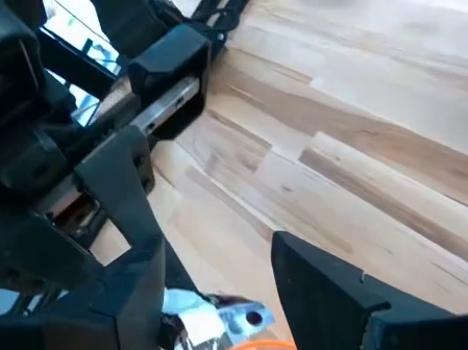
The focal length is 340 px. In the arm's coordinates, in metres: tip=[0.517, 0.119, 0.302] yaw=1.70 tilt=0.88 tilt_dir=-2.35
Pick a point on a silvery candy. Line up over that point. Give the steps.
Silvery candy: at (208, 314)
Going straight down, the gripper lands at: (381, 277)
Offset right in the image ≈ -0.001 m
Offset up in the image ≈ -0.021 m
Image right, in the arm's axes = (cos(yaw), sin(yaw)) = (cos(1.70), sin(1.70)) = (-0.129, 0.992)
Image up, in the arm's axes = (-sin(yaw), cos(yaw)) = (-0.992, -0.129)
Move = offset right * image right + offset up * image up = -0.001 * (-0.129, 0.992) + (-0.021) * (-0.992, -0.129) = (0.021, 0.002) m
New position = tip + move = (0.517, 0.119) + (0.021, 0.002) = (0.538, 0.121) m
Length of the move = sqrt(0.021^2 + 0.002^2) = 0.021 m
Lined up to begin with (within 0.02 m)? 0.021 >= 0.02, so no
